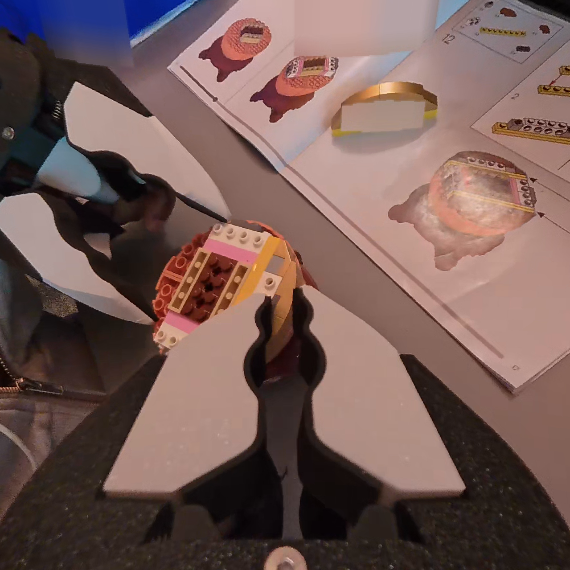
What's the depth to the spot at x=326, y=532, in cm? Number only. 15.9
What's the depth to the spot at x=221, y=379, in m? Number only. 0.085
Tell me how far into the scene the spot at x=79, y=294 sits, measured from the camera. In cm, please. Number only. 17.2
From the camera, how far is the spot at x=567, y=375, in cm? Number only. 15.3
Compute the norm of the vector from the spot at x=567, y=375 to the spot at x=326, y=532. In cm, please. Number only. 13.1
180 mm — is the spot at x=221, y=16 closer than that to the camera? No.
